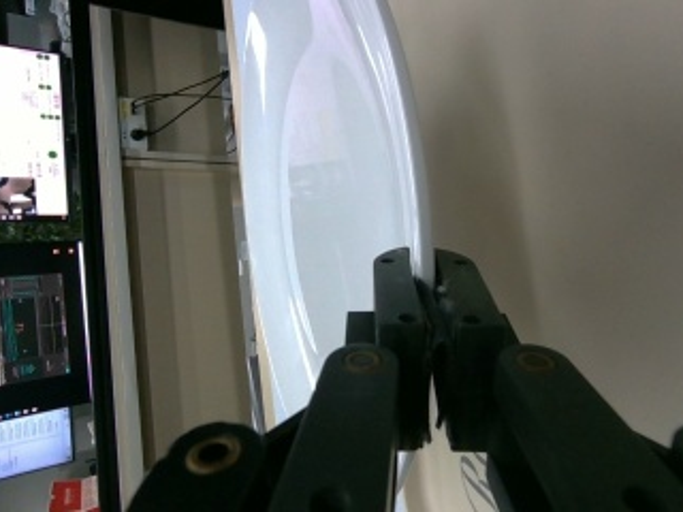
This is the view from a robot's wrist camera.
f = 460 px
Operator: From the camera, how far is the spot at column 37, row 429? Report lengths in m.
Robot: 3.68 m
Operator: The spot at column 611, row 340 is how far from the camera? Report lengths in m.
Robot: 0.15 m
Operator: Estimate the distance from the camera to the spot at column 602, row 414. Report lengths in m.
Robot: 0.06 m
